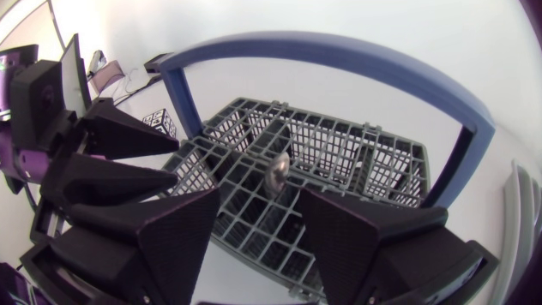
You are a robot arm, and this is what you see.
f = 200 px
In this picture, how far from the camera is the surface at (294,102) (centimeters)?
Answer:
40.9 centimeters
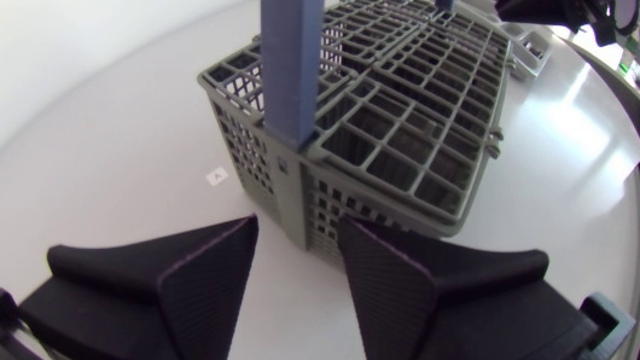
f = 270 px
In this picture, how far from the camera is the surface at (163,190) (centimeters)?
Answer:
22.7 centimeters
